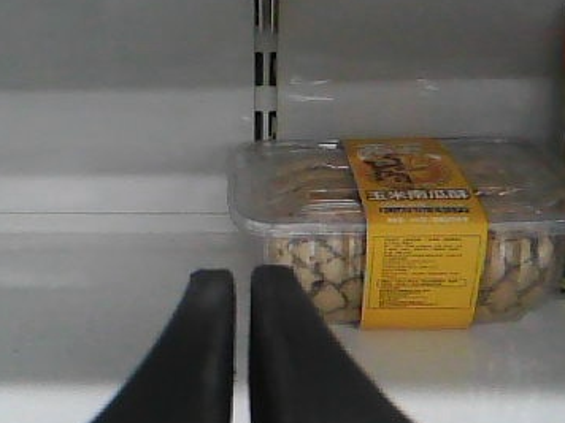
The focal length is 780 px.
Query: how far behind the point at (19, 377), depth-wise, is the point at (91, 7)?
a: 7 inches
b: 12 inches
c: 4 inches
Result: c
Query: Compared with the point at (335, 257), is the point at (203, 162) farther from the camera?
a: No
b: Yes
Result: b
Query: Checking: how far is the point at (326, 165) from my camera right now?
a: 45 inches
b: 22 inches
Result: b
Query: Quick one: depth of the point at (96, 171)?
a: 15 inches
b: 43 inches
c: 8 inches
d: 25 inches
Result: d
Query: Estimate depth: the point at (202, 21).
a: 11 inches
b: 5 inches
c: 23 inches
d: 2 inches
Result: c
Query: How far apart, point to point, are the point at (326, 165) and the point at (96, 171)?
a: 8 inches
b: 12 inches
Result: a
